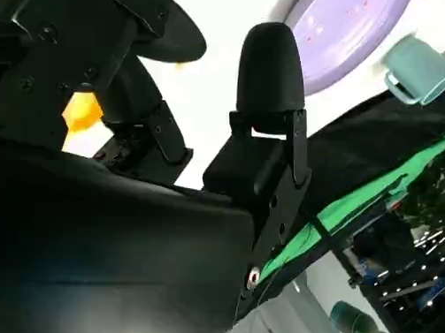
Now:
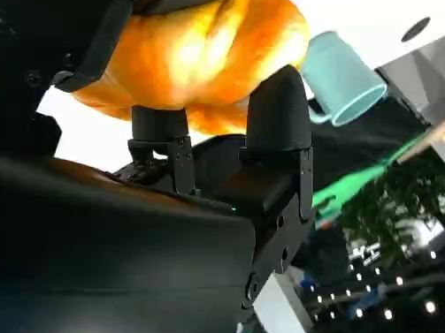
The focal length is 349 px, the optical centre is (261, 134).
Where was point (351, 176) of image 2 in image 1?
[420, 153]
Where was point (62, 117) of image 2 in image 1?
hidden
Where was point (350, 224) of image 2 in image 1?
[411, 211]
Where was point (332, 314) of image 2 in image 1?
[401, 307]
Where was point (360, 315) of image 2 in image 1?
[431, 306]
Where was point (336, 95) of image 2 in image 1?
[423, 83]
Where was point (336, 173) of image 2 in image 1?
[408, 151]
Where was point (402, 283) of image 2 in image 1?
out of view
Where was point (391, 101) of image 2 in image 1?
out of view
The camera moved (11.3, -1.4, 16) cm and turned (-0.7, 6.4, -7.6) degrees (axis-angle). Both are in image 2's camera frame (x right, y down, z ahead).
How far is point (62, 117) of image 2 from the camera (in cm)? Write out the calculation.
Same point in image 1: hidden, so can't triangulate
Depth ~ 28.4 cm
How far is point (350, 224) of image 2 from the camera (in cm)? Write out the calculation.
Same point in image 1: (411, 211)
Lens distortion: small
Without the rotation = (411, 211) rotated by (0.7, -6.4, 7.6) degrees = (356, 220)
Parallax in x = 356 - 350 = 6 px, too small to triangulate
Depth ~ 431.0 cm
